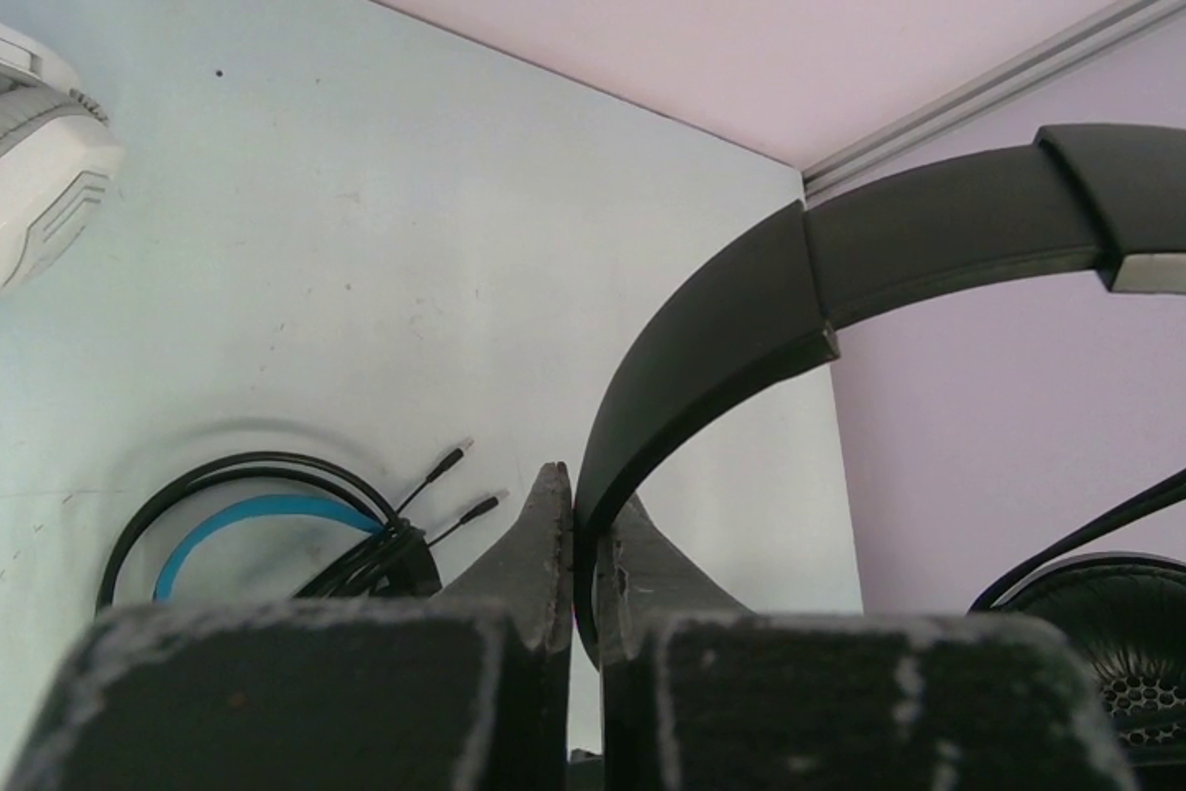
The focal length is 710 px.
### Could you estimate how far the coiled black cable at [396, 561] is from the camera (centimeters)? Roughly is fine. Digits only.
44

